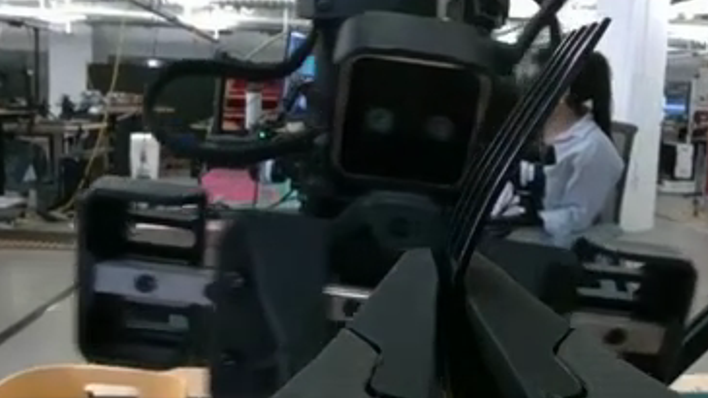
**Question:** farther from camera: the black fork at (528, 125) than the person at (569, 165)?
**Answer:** No

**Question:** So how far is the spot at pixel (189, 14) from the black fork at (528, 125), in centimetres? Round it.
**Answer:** Estimated: 573 centimetres.

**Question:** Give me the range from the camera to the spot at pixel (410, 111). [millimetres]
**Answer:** The spot at pixel (410, 111) sits about 193 millimetres away.

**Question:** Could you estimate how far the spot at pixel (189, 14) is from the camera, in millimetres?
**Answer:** The camera is 5422 millimetres from the spot at pixel (189, 14).

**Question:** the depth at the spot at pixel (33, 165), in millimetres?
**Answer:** Approximately 5449 millimetres.

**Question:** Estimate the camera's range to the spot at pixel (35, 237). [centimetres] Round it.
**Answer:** It's about 475 centimetres away.

